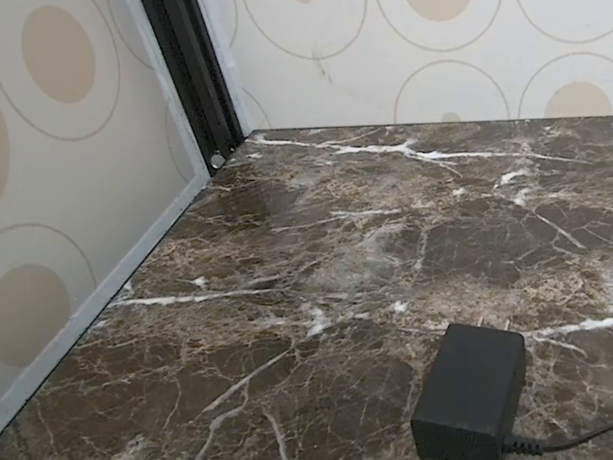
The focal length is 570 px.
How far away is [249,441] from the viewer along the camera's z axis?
0.264 metres

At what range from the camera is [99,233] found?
0.465 metres

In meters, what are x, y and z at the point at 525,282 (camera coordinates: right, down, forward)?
(0.116, 0.027, 0.286)

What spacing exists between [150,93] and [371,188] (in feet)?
0.708

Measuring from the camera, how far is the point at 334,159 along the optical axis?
1.458ft

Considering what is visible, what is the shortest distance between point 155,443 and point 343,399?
0.082 m

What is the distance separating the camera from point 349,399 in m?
0.264

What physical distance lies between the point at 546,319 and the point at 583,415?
0.179ft

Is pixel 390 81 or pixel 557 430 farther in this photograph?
pixel 390 81

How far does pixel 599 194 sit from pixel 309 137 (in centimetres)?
24.2

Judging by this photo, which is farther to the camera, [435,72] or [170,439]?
[435,72]

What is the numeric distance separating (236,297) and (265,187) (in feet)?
0.362

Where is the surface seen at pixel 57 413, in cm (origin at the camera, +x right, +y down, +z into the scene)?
(-10.8, 7.9, 31.3)

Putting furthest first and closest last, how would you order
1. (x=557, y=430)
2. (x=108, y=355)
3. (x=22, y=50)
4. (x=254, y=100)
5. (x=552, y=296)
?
(x=254, y=100) > (x=22, y=50) > (x=108, y=355) > (x=552, y=296) > (x=557, y=430)

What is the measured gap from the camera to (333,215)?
0.383 metres

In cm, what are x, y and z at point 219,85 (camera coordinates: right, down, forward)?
(-6.8, -11.8, 53.8)

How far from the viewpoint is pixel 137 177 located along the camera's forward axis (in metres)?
0.500

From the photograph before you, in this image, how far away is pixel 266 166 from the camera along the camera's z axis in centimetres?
45.9

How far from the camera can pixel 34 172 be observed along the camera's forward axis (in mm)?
419

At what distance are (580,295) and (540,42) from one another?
243 millimetres

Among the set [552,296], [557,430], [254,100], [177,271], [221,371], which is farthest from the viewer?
[254,100]

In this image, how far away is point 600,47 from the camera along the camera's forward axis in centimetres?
41.2

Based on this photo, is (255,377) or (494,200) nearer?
(255,377)
